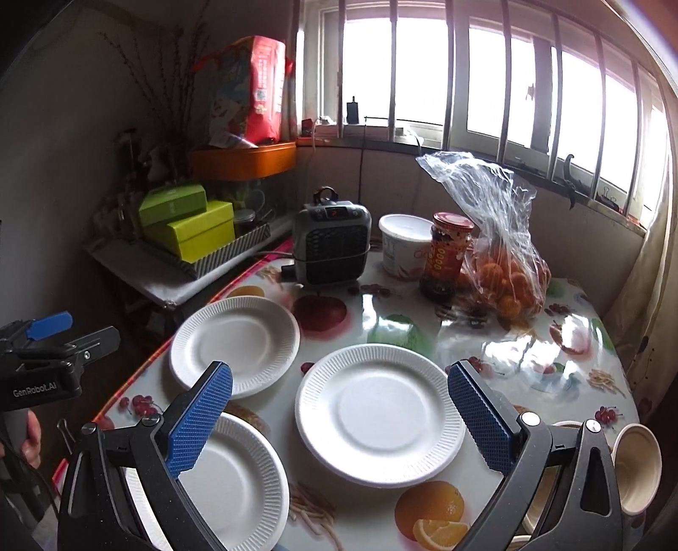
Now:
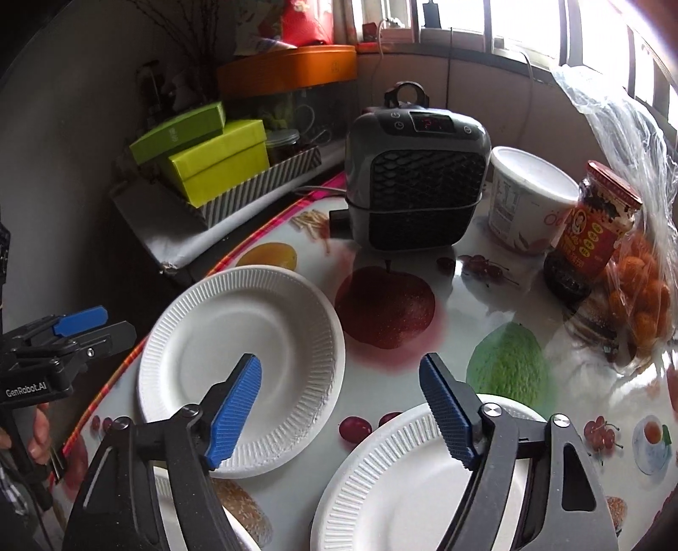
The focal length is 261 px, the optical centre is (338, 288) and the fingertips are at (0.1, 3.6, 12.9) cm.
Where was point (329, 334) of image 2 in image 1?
[290, 323]
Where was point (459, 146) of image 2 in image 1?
[351, 223]
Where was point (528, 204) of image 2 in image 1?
[401, 247]
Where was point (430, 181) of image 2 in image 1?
[337, 242]
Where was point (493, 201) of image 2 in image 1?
[383, 250]
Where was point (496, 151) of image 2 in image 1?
[383, 219]
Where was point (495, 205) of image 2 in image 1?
[384, 253]
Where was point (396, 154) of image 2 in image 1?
[318, 231]
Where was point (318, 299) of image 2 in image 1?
[283, 310]
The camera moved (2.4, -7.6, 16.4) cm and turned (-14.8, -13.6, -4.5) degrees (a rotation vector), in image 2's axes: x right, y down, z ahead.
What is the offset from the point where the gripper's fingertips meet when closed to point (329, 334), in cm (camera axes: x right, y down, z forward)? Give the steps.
In image 1: (290, 323)
Lens distortion: small
With the camera's turn undone = (290, 323) rotated by (14.8, 13.6, 4.5) degrees = (353, 254)
Disparity in y = 254 - 334 = -80 px
Pixels from centre = 254 - 288 = -34 px
Depth = (focal length · move down - pixels from centre · move ahead) / disparity = (261 · (-7.6) - (-34) · 16.4) / (-80) = (-1983.6 - (-557.6)) / (-80) = -1426 / (-80) = 17.8 cm
Right of the camera = (x - centre x) · depth / focal length = (329 - 338) · 17.8 / 261 = -0.6 cm
Down from the camera = (y - centre y) · depth / focal length = (334 - 288) · 17.8 / 261 = 3.1 cm
From the fingertips = (right, down, depth) - fingertips = (-0.6, 3.1, 17.8) - (0.1, 3.6, 12.9) = (-0.7, -0.5, 4.9) cm
Between the fingers? no
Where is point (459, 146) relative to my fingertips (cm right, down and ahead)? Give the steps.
In image 1: (351, 223)
Lens distortion: too large to triangulate
Depth ≈ 15.2 cm
Right of the camera ≈ 8.6 cm
Down from the camera ≈ -10.1 cm
From the fingertips = (right, down, depth) - fingertips = (8.6, -10.1, 15.2) - (0.1, 3.6, 12.9) = (8.5, -13.7, 2.3) cm
Between the fingers? no
